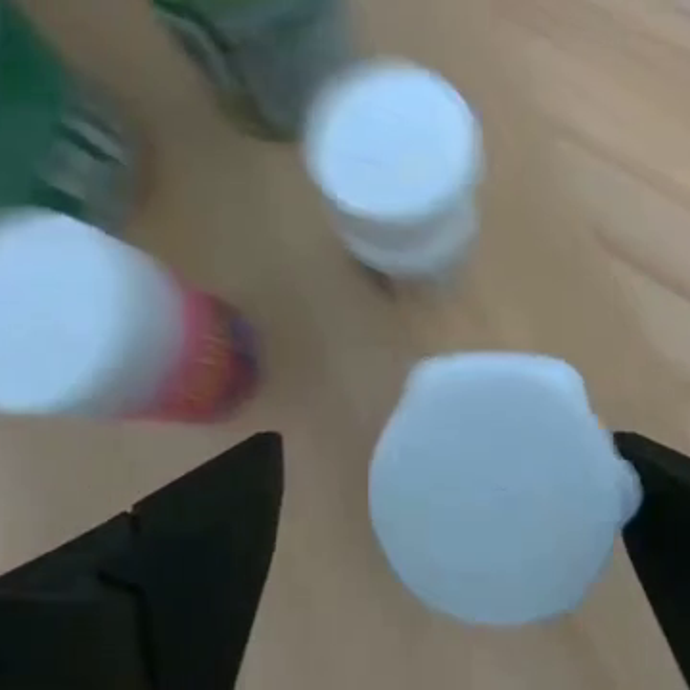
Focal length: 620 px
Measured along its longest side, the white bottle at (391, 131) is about 0.049 metres.
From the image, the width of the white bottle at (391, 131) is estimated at 0.034 metres.
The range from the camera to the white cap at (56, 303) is 0.111 metres.
